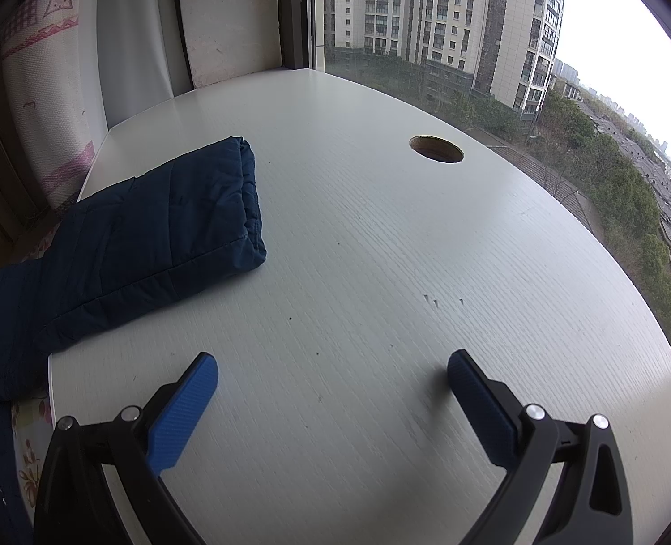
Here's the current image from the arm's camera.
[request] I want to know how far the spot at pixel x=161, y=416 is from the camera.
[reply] About 62 millimeters.
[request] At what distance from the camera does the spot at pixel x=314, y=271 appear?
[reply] About 146 millimeters.
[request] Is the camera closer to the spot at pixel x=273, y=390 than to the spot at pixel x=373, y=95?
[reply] Yes.
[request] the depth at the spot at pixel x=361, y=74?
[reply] About 650 millimeters.
